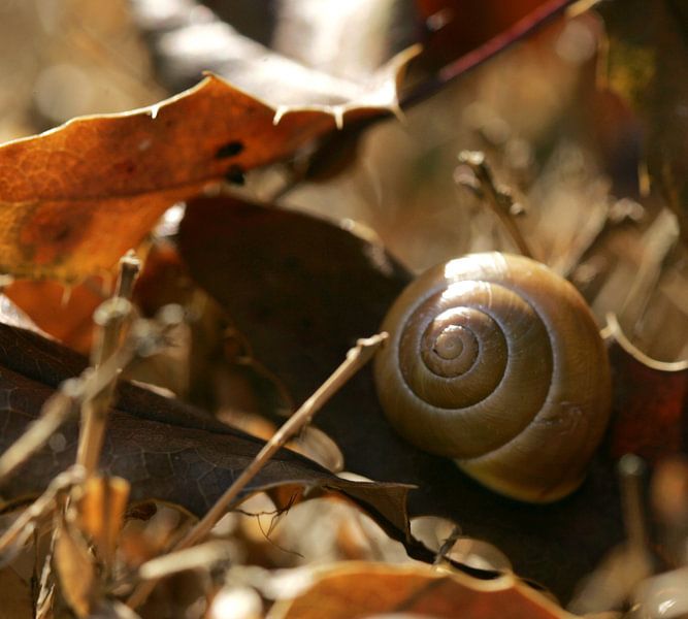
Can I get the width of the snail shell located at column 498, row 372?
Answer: 2.1 centimeters
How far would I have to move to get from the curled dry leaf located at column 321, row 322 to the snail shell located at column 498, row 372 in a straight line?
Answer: 1.9 centimeters
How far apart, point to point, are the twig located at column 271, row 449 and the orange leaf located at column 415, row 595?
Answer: 1.7 centimeters
